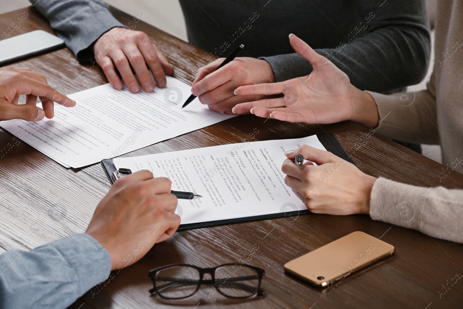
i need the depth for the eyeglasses It's roughly 602 mm from the lens.
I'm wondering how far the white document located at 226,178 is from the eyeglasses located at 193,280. Roughly 172 mm in a straight line.
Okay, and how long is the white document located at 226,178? Looks like 276 mm.
